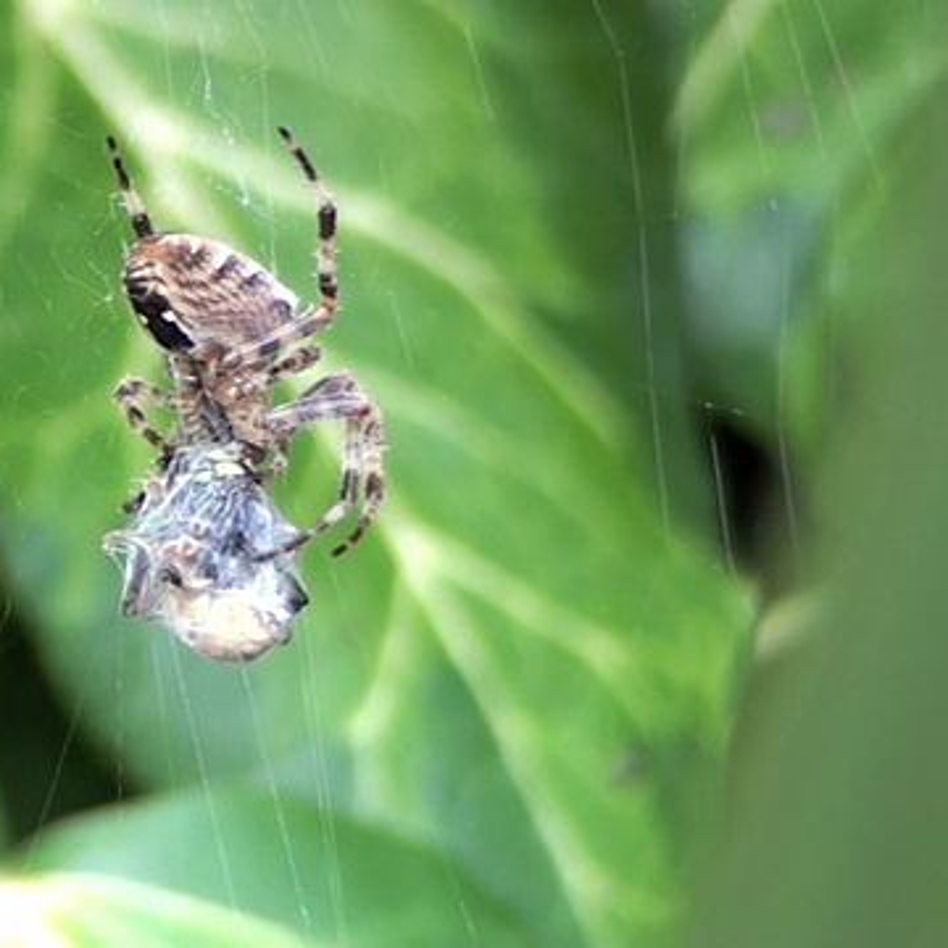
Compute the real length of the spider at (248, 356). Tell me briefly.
0.024 m.
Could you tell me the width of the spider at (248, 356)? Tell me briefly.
Maybe 0.013 m.
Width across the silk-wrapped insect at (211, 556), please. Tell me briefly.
Best guess: 0.010 m.
